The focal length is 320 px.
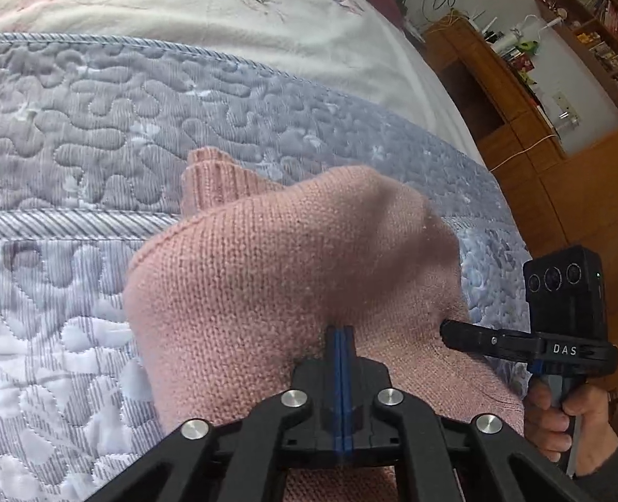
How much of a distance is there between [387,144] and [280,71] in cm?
14.1

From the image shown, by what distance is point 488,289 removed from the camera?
32.6 cm

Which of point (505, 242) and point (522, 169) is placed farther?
point (522, 169)

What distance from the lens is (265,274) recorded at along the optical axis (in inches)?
3.82

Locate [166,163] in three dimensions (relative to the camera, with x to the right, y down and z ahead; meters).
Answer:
(-0.088, -0.053, 0.176)

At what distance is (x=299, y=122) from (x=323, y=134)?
0.080ft

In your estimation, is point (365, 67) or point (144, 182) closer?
point (144, 182)

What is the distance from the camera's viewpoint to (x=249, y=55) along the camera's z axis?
261mm

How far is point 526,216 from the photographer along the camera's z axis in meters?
1.298

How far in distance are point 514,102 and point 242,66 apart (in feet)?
5.502

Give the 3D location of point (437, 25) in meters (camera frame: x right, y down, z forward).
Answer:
(0.810, -1.500, 1.575)

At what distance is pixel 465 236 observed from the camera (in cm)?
34.8

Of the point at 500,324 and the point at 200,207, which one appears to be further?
the point at 500,324

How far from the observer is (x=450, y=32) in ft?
4.998

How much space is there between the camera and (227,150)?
205 millimetres

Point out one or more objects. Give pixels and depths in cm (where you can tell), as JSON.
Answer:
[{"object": "pink knitted sweater", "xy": [293, 274], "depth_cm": 10.2}, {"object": "grey quilted bedspread", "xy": [49, 134]}]

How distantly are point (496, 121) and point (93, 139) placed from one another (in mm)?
1839

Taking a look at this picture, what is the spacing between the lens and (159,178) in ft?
0.558
